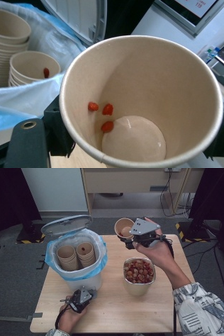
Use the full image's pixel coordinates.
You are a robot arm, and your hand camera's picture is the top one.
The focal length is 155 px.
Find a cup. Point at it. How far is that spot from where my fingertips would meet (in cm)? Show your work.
Where the fingertips would meet: pixel (130, 91), depth ≈ 11.2 cm
Cup: pixel (181, 86), depth ≈ 9.4 cm
Ahead = object depth - fingertip depth = 9.4 - 11.2 = -1.8 cm
Right of the fingertips ≈ 3.0 cm
Down from the fingertips ≈ -0.5 cm
Total distance = √(ahead² + right² + down²) = √((-1.8)² + 3.0² + (-0.5)²) = 3.5 cm
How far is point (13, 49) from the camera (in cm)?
24.8
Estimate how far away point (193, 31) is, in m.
1.31
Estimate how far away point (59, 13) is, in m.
0.29
